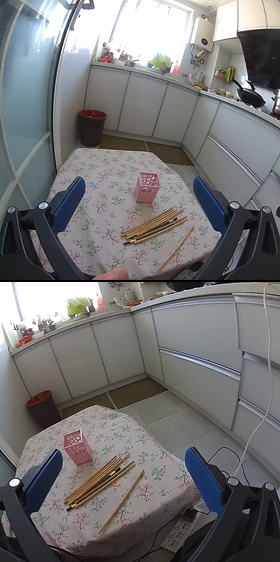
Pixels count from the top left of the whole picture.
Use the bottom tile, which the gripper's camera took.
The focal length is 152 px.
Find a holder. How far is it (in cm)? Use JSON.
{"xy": [77, 448], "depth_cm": 47.7}
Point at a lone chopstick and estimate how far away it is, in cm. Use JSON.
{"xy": [121, 501], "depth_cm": 36.0}
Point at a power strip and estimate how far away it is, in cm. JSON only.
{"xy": [179, 531], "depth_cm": 39.6}
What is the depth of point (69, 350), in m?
1.226
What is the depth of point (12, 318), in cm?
111.5
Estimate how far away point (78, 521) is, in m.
0.326
